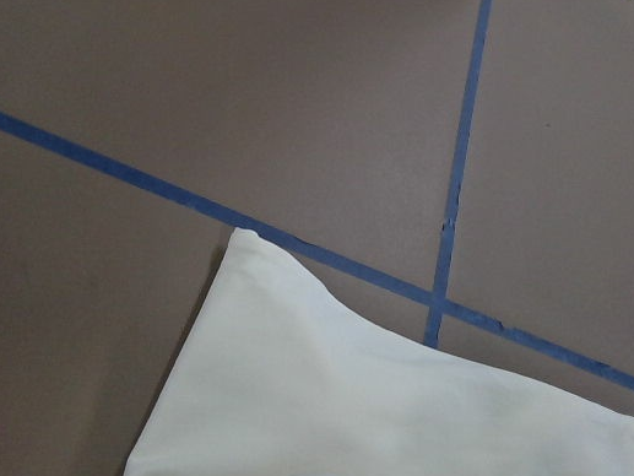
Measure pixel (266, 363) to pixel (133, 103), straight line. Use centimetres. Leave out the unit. 18
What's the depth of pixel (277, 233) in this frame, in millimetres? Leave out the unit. 347
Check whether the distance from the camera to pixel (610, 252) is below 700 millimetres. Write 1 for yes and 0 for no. 1
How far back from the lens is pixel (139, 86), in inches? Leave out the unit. 14
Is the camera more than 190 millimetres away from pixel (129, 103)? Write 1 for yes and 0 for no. 1
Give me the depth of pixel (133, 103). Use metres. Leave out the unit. 0.35
